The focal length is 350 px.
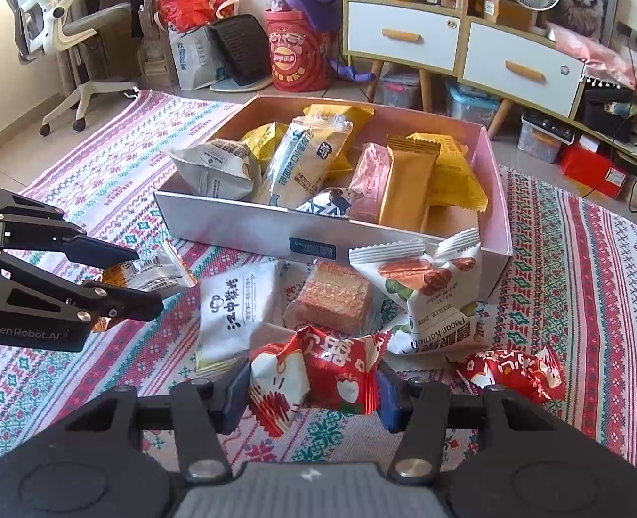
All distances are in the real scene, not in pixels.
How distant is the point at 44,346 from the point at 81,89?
1.827 m

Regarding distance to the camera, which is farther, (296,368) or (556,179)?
(556,179)

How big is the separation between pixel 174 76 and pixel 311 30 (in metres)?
0.757

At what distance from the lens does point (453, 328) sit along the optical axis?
0.170 metres

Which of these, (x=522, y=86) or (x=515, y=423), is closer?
(x=515, y=423)

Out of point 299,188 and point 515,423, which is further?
point 299,188

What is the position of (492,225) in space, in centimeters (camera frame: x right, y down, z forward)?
(12.9, -2.6, 23.6)

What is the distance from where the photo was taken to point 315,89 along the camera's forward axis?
127.8 centimetres

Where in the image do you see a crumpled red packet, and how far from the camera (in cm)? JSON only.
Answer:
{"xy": [331, 374], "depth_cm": 12.2}

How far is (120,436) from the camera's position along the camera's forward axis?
58 mm

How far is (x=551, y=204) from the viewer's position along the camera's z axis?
30.1cm

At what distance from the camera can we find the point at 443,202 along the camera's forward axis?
0.257 meters

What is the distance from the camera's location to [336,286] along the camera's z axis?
0.676 ft

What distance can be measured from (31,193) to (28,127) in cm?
191.8

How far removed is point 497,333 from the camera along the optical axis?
0.205 metres

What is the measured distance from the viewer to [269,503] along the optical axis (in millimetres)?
45

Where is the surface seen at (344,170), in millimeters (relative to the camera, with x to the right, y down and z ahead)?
(22, -72, 281)

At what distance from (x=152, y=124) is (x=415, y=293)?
437 mm
